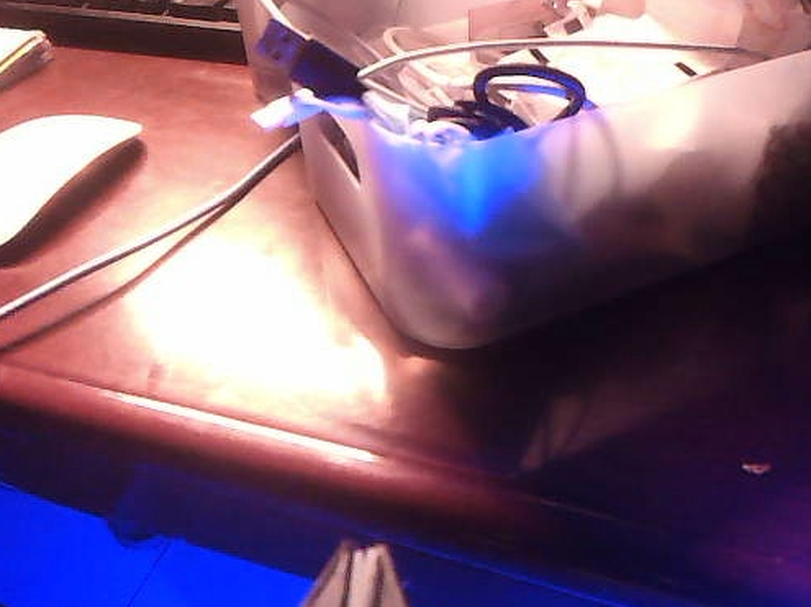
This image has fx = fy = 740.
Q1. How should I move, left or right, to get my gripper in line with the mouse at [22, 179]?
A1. Left.

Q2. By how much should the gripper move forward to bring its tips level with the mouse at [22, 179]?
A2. 252 millimetres.

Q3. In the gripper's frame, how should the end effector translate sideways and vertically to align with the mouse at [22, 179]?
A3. Left: 183 millimetres, down: 54 millimetres.

